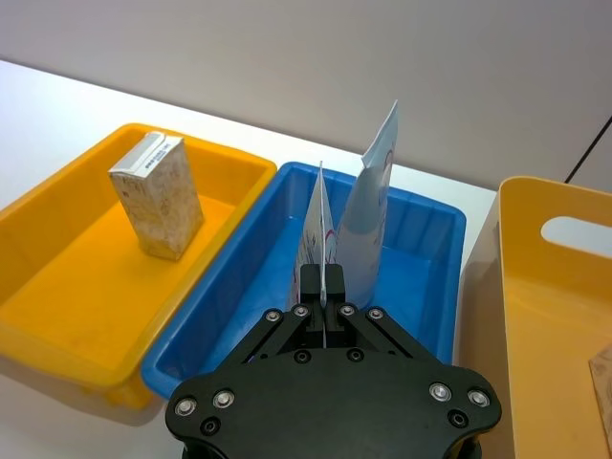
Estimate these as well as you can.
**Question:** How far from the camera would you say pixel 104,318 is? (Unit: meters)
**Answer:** That's 0.311 meters.

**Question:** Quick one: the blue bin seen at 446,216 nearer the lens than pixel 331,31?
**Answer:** yep

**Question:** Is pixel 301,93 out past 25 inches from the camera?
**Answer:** nope

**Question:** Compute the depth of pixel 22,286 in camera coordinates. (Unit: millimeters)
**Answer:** About 320 millimeters from the camera.

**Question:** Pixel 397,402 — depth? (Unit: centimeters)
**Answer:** Estimated at 10.4 centimeters.

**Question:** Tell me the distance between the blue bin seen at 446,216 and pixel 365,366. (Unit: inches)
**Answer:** roughly 10.2 inches

